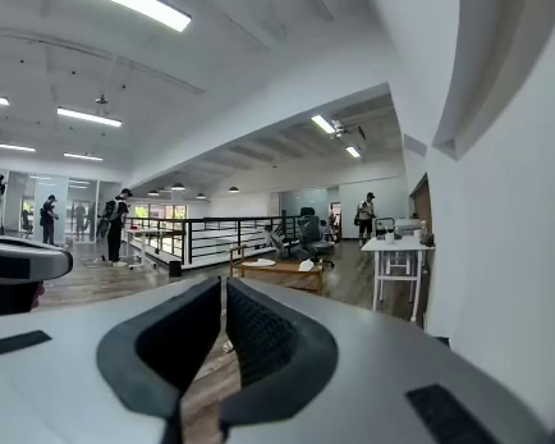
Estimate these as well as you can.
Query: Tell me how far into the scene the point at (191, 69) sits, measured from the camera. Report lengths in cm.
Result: 221.6 cm
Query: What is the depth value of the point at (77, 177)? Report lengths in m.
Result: 3.792 m
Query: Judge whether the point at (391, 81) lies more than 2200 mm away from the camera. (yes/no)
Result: no
